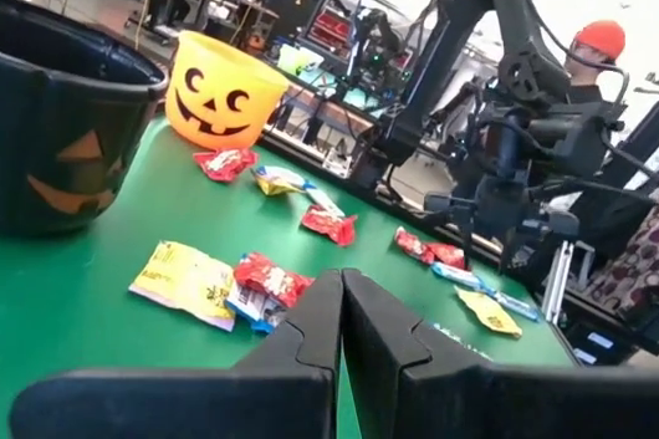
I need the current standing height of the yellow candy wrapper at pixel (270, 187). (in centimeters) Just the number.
1.9

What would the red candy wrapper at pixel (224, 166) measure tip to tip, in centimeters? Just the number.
7.3

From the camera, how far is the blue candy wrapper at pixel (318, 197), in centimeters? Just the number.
63.8

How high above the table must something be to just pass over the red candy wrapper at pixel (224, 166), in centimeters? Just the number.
3.1

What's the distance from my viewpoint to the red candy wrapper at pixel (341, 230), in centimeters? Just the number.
55.1

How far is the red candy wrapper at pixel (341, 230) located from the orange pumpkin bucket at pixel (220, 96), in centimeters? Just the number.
25.0

